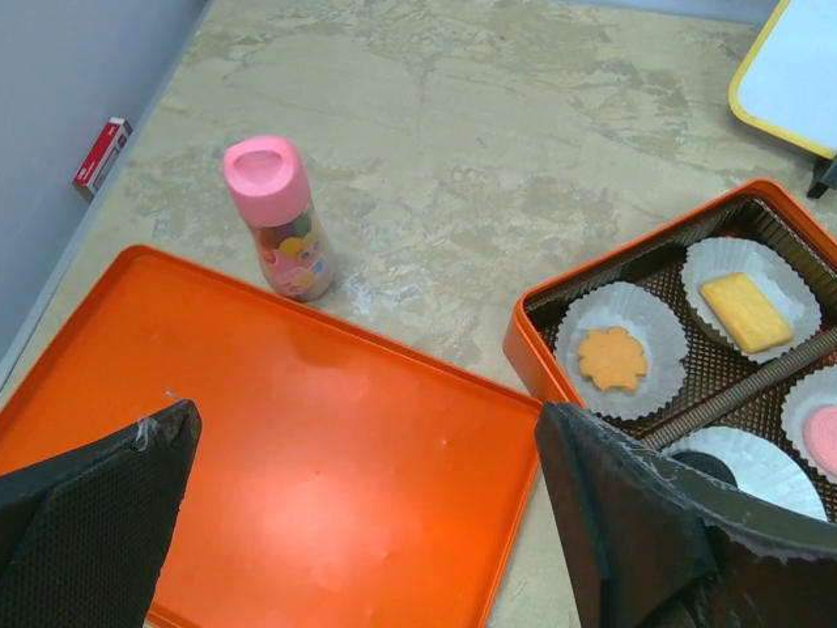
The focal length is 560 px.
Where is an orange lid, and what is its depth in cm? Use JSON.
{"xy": [361, 478], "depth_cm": 34.1}
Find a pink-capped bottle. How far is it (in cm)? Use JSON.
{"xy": [264, 169], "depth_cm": 29.1}
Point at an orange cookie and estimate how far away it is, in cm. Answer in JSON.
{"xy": [611, 352], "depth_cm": 35.3}
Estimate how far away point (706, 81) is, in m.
0.479
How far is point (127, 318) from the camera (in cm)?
39.2
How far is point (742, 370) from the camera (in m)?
0.349
